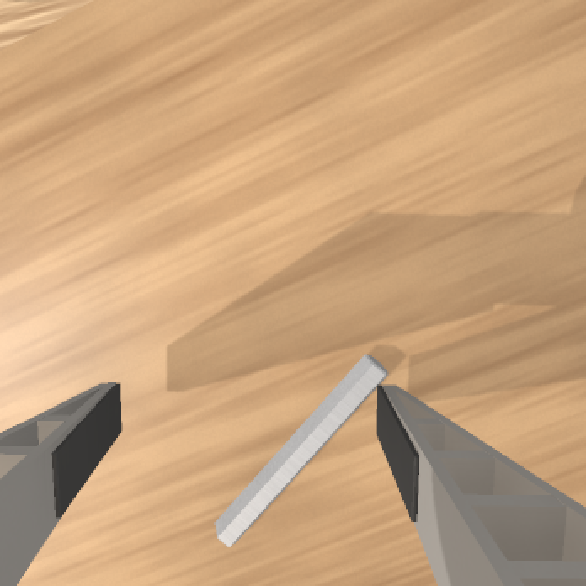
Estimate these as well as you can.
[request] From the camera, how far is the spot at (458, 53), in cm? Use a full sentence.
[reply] The camera sees the spot at (458, 53) at a depth of 11.1cm.
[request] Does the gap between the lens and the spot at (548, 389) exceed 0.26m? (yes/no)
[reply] no
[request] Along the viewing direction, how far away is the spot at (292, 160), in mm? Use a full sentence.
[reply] The spot at (292, 160) is at a depth of 119mm.
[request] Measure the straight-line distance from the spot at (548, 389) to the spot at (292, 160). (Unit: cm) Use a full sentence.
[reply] From the spot at (548, 389) to the spot at (292, 160) it is 10.8cm.
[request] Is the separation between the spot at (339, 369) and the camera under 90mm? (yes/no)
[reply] no
